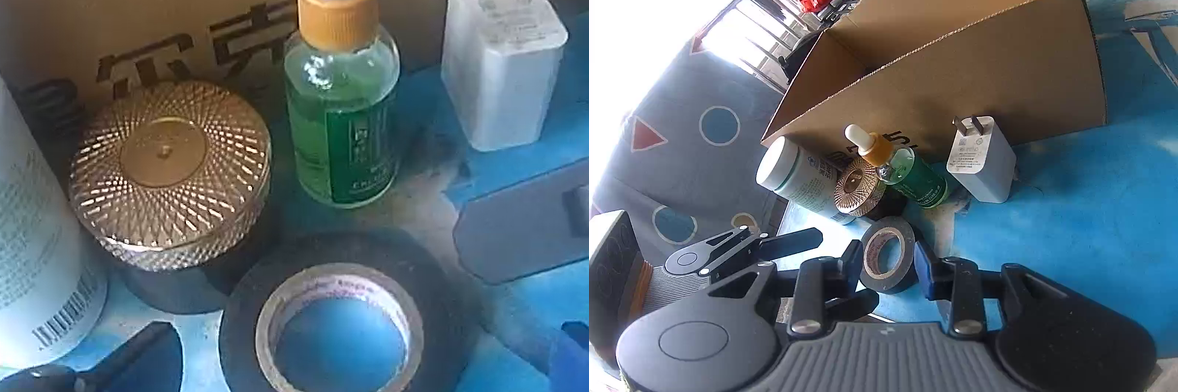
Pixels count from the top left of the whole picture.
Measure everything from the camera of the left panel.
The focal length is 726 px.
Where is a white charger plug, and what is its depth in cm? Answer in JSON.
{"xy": [503, 57], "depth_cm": 21.9}
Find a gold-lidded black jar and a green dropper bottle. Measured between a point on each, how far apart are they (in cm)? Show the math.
Gold-lidded black jar: at (171, 177), depth ≈ 19.6 cm
Green dropper bottle: at (343, 81), depth ≈ 20.1 cm
Offset across the image ≈ 5.5 cm
Depth offset = 20.1 - 19.6 = 0.5 cm
Distance = sqrt(offset across the image^2 + depth offset^2) = sqrt(5.5^2 + 0.5^2) = 5.5 cm
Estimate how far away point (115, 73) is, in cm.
21.1
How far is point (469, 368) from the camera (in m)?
0.211
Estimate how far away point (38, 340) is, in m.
0.198
